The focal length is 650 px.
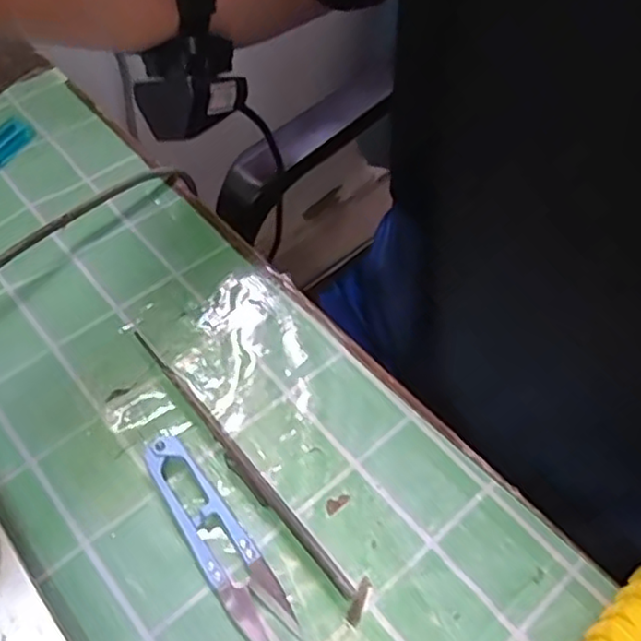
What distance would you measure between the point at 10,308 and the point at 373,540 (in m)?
0.221

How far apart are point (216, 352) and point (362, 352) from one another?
0.250 ft

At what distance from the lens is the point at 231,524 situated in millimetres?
285

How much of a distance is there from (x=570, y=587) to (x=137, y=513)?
19.1 centimetres

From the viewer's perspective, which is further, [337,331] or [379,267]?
[379,267]

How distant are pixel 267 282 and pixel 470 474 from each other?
0.146 meters

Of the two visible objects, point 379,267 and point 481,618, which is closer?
point 481,618

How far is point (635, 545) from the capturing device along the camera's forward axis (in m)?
0.348

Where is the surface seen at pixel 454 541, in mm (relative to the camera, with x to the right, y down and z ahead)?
(59, 98, 294)

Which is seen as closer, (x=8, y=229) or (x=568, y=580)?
(x=568, y=580)

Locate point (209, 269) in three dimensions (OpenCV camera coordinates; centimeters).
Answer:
(-6.3, -2.9, 36.8)

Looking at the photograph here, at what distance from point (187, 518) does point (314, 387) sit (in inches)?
3.50

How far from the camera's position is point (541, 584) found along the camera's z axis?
288mm

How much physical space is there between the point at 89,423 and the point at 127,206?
0.143 meters

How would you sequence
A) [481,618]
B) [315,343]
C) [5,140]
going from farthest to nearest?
[5,140] > [315,343] > [481,618]

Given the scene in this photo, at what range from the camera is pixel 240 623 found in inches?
10.48

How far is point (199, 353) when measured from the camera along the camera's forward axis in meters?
0.337

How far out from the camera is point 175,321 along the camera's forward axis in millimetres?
347

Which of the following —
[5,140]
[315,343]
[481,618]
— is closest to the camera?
[481,618]

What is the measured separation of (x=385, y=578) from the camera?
0.927ft

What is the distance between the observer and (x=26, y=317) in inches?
13.31

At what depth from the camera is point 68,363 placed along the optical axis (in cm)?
32.5

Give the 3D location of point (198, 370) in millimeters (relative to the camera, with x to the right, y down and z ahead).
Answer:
(-63, 26, 331)
